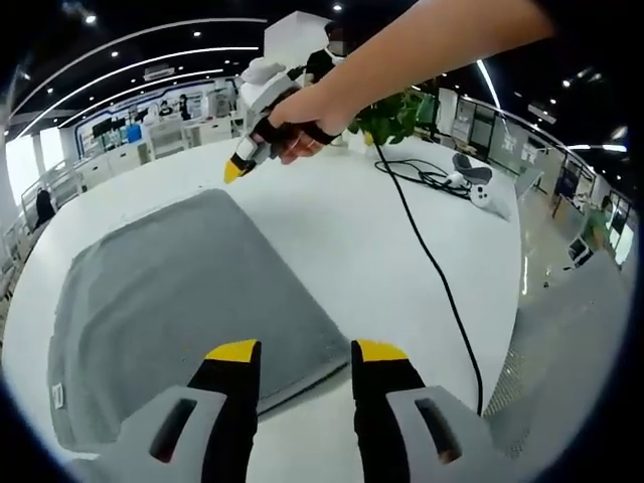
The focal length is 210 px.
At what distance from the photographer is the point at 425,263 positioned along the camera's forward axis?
25.9 centimetres

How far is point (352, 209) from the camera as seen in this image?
0.359m

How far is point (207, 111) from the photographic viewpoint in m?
2.560

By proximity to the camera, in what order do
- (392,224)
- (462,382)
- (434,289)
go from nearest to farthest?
(462,382) → (434,289) → (392,224)

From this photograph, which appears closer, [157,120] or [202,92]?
[157,120]

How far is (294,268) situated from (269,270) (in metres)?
0.029

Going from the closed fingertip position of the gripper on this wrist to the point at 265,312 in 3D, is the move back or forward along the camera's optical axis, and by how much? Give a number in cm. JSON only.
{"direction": "forward", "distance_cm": 6.7}

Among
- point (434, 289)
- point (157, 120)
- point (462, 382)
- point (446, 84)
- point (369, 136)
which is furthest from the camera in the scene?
point (446, 84)

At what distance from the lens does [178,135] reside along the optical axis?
185.8cm

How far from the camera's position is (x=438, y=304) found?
8.06 inches

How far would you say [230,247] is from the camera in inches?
10.31

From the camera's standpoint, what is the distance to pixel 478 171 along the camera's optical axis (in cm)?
50.7

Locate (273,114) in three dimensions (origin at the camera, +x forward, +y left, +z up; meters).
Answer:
(0.233, 0.053, 0.168)

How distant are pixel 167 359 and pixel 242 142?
0.911 feet

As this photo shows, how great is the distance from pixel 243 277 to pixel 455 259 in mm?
291

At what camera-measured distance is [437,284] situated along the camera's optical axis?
0.751ft

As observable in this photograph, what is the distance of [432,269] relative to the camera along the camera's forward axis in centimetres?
25.0

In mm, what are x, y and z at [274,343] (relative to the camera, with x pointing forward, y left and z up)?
(166, 35, -83)

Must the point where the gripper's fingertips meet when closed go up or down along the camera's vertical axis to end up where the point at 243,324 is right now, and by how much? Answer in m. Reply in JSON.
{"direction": "down", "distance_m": 0.022}

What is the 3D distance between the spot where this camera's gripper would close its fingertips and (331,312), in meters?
0.077

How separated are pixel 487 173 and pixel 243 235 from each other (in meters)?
0.725

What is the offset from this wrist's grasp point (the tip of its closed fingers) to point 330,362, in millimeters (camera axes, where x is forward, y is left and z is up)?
(31, -15, -45)

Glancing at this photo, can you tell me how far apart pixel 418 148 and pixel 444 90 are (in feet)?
19.998

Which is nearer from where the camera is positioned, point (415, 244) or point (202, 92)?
point (415, 244)

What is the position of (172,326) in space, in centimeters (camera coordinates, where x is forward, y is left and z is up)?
(16.4, 13.9, -7.9)

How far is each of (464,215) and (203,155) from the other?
0.844 meters

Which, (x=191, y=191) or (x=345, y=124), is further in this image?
(x=191, y=191)
